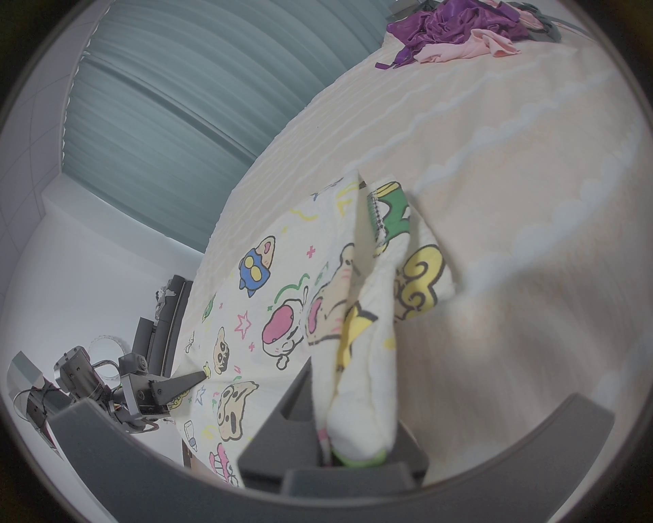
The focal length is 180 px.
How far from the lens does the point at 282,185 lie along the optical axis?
0.319m

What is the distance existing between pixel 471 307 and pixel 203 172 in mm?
1942

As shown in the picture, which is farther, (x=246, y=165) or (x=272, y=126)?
(x=246, y=165)

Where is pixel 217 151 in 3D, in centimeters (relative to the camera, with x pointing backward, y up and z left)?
(-121.2, 95.4, 93.4)

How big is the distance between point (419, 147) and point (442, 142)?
2.0cm

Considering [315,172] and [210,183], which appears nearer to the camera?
[315,172]

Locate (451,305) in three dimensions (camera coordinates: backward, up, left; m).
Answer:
(-0.068, -0.020, -0.057)

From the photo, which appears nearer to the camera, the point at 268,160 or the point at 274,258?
the point at 274,258

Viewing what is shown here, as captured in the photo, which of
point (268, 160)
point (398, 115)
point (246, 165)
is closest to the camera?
point (398, 115)

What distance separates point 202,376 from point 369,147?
1.058 ft

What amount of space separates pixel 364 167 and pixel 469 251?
0.418 feet

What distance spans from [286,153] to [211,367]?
20.84 inches

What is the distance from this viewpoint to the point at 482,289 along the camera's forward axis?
0.062 metres

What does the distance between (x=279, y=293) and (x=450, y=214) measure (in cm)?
11.6

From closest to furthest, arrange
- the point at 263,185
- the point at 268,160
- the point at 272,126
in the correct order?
the point at 263,185 < the point at 268,160 < the point at 272,126

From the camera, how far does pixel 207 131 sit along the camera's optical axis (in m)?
1.064

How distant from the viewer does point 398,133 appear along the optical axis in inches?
5.68

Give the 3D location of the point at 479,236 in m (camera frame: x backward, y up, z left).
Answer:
(-0.070, 0.013, -0.077)

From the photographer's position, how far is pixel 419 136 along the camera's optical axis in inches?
4.85

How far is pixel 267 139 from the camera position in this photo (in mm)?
1224

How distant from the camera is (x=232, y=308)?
149 mm

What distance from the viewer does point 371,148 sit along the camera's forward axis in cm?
16.5

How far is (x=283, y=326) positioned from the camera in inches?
4.15
